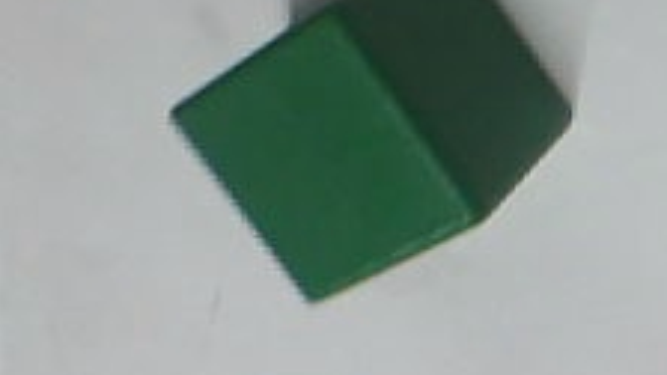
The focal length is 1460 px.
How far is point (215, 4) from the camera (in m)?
0.33
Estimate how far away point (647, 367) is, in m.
0.32
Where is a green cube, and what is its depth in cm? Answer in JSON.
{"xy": [391, 117], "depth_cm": 25.8}
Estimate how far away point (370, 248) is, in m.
0.28
